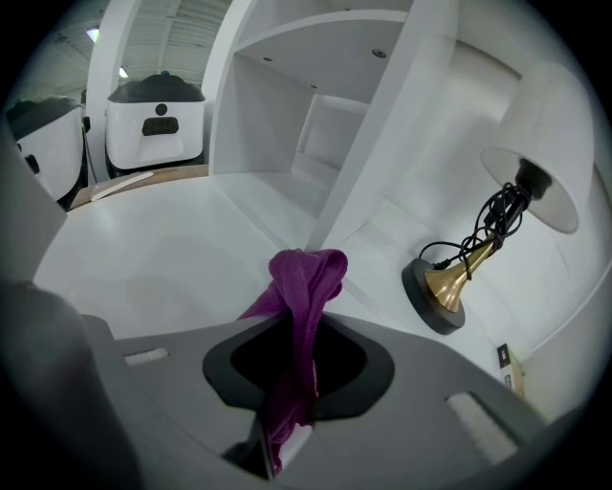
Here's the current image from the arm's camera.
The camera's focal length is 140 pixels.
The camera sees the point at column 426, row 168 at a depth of 0.216m.
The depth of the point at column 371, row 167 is 0.100m.
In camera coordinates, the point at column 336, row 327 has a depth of 0.075m.
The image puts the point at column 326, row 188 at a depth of 0.351m.
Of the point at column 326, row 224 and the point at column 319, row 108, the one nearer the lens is the point at column 326, row 224.
